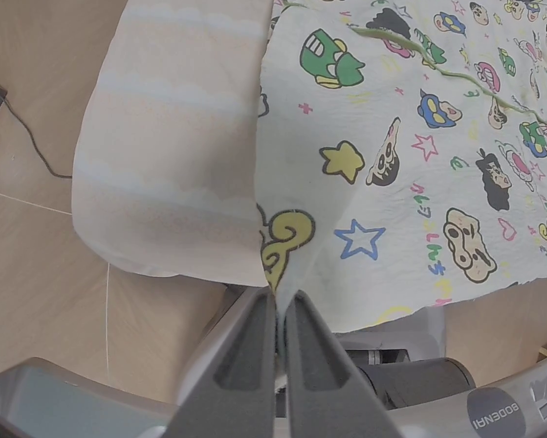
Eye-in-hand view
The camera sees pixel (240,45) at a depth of 181 millimetres.
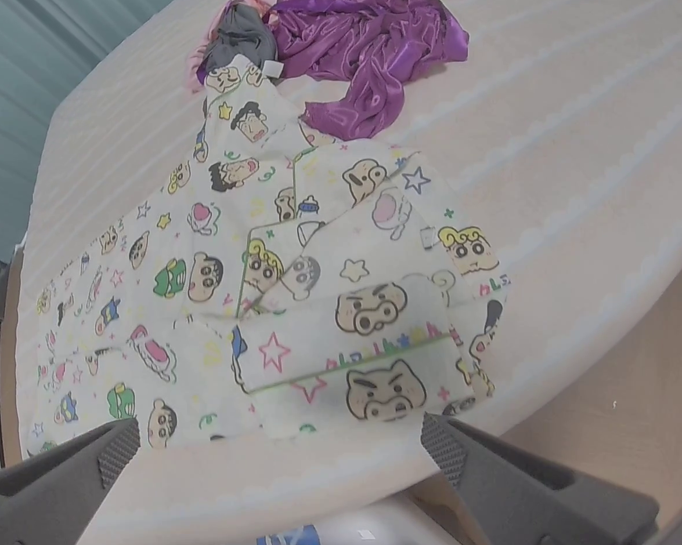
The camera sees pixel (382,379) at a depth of 194 millimetres.
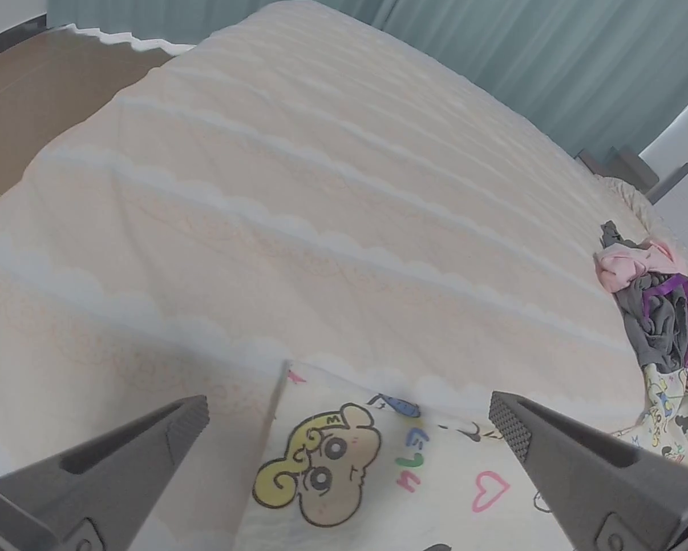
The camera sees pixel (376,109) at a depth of 314 millimetres.
